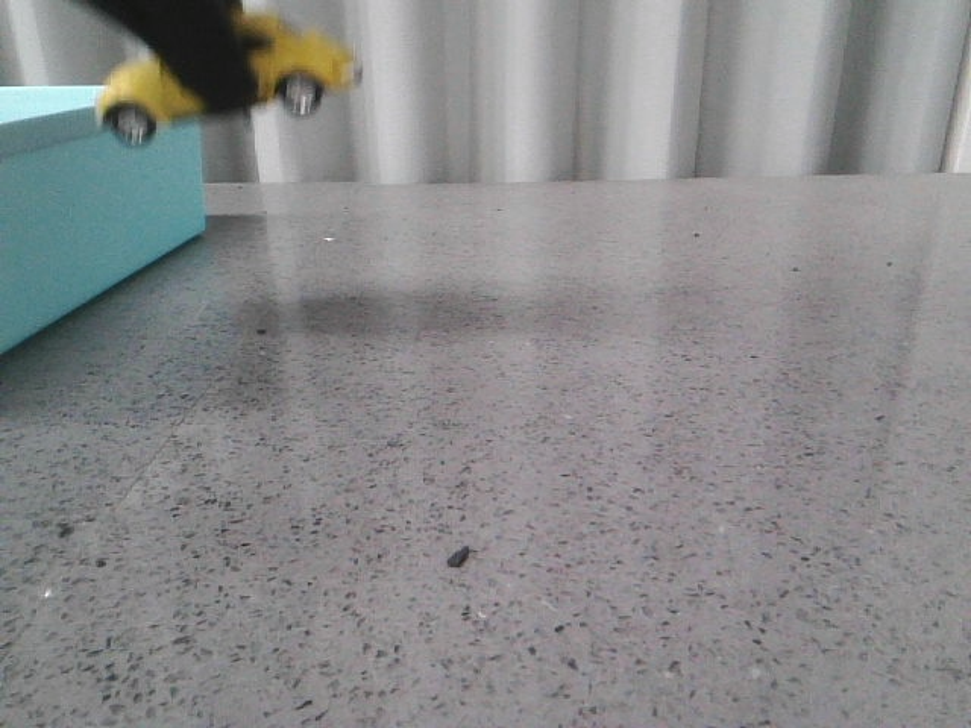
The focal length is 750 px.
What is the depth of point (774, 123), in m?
0.717
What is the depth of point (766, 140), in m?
0.726
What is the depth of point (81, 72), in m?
0.718
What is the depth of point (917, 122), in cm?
69.7
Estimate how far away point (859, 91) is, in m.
0.753
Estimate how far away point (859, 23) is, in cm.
75.0
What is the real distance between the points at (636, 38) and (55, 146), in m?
0.517
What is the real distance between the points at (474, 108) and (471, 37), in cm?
6.8
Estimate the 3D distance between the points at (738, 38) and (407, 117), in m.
0.333
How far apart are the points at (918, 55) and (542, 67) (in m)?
0.342
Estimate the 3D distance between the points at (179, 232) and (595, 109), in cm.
44.6
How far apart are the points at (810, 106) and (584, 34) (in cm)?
23.1
